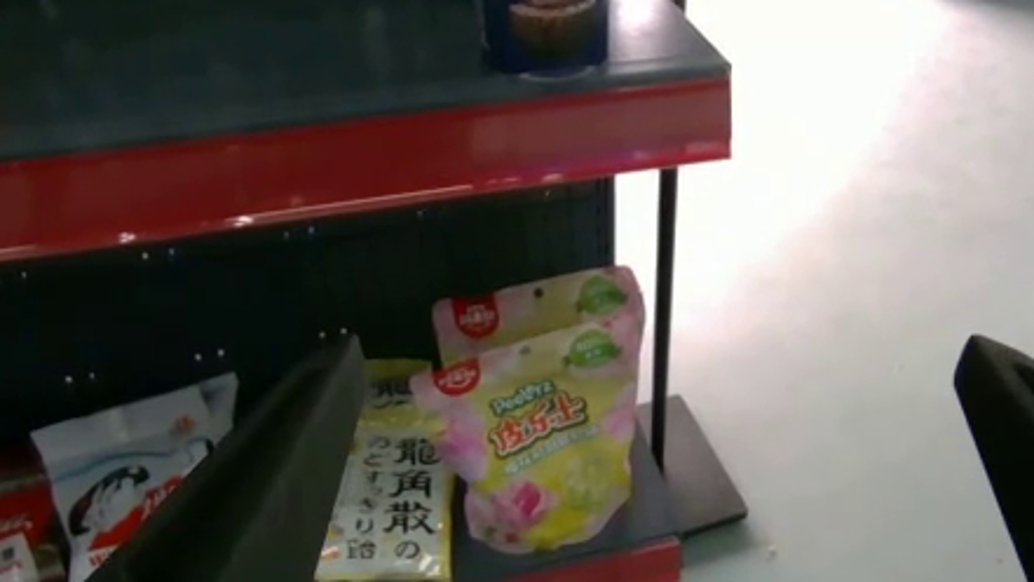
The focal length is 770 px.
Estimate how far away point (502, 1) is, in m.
0.349
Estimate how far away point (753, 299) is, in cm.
182.9
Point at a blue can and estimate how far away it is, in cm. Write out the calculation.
Location: (540, 3)
Edges: (481, 19), (608, 19)
Apparent size = 608 - 481 = 127 px
Physical size ~ 6.0 cm
Depth = focal length * physical size / apparent size = 770 * 6.0 / 127 = 36.4 cm
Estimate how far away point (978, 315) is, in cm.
181.1
